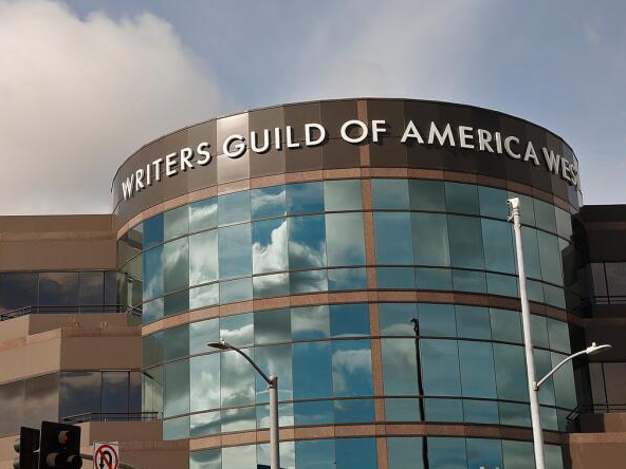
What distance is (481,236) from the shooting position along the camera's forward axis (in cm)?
4206

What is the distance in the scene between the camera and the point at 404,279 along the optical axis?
4061 centimetres

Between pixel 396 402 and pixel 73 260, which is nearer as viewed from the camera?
pixel 396 402

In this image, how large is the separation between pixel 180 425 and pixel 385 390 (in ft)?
23.7

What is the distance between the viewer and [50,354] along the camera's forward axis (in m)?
42.9

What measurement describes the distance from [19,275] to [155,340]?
6.84 metres

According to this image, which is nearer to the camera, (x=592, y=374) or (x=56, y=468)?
(x=56, y=468)

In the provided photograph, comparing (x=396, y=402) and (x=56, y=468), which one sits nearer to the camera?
(x=56, y=468)

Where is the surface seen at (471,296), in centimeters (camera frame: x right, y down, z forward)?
(526, 207, 4099)

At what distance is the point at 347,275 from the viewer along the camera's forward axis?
40.6 metres

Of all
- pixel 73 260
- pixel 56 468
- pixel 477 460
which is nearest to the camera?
pixel 56 468

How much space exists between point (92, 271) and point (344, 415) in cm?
1274

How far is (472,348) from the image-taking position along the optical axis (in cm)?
4034

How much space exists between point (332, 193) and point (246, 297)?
15.2ft

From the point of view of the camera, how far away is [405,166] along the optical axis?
4214cm

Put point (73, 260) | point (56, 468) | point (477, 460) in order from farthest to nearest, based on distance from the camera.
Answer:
point (73, 260), point (477, 460), point (56, 468)

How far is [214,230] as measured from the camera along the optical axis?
138 feet

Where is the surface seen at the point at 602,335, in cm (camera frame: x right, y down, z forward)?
(1051, 369, 4509)

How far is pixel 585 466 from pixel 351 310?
936 cm

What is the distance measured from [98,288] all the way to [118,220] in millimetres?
2872

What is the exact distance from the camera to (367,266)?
4067 cm

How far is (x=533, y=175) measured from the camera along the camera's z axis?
146 feet

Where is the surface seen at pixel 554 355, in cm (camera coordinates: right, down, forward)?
(836, 421, 4280)
